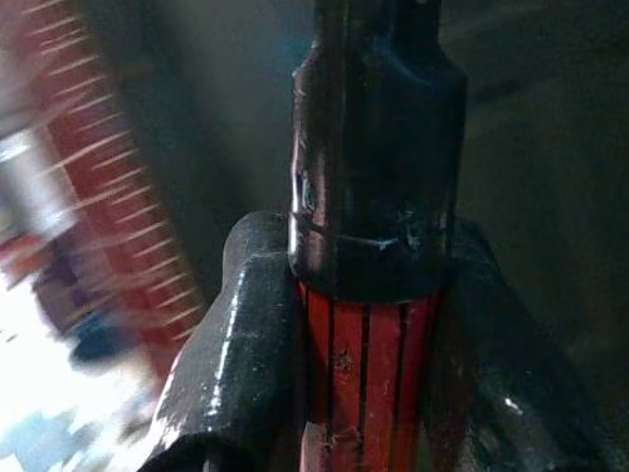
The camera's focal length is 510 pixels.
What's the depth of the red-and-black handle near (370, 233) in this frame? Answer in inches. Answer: roughly 2.5 in
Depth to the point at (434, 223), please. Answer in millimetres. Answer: roughly 65 mm
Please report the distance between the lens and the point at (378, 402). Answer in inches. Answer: roughly 3.0 in
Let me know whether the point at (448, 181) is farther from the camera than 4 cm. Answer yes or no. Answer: yes
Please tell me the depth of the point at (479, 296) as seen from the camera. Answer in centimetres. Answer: roughly 6.7 cm
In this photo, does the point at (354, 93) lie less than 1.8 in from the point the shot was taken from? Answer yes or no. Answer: no
